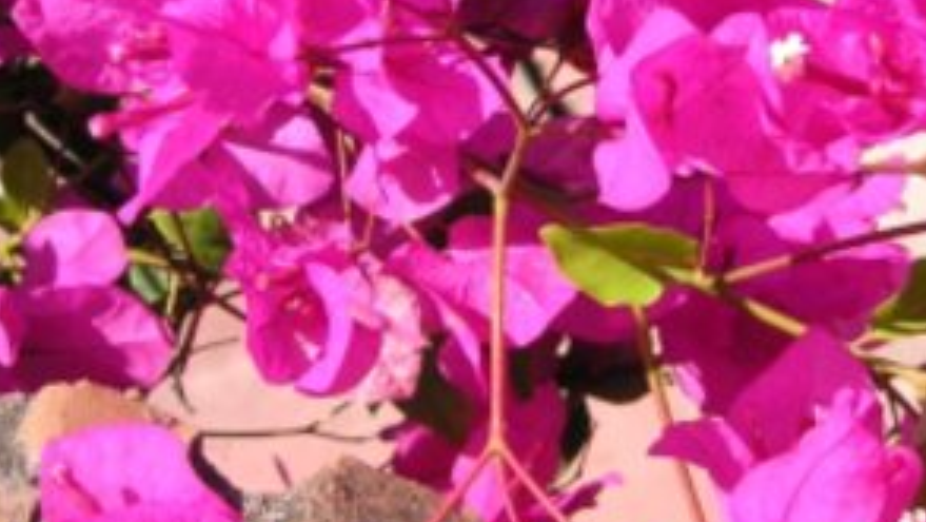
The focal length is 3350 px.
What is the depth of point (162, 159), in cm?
81.7
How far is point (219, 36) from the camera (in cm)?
78.7
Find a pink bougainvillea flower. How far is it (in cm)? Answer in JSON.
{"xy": [756, 71], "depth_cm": 76.4}
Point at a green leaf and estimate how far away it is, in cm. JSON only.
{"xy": [621, 261], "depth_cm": 78.0}
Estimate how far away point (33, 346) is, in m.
0.978
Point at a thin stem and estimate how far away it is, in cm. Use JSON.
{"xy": [845, 245], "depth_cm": 78.4}
